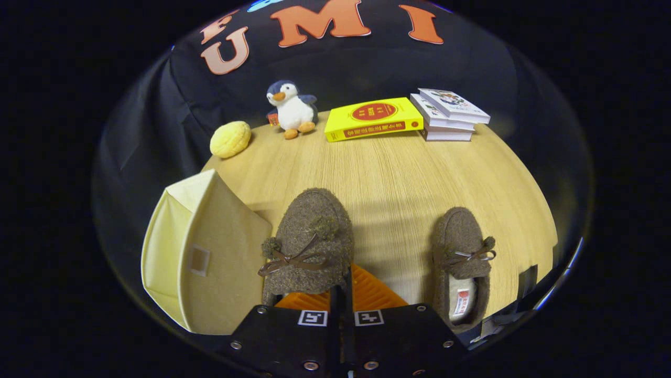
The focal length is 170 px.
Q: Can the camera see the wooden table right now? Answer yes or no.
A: Yes
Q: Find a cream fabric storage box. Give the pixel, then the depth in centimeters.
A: column 204, row 257, 14 centimeters
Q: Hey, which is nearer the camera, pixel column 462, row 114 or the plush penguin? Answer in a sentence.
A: Pixel column 462, row 114 and the plush penguin differ in depth, and the closer of them is pixel column 462, row 114.
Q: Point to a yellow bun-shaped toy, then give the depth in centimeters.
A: column 230, row 139, 47 centimeters
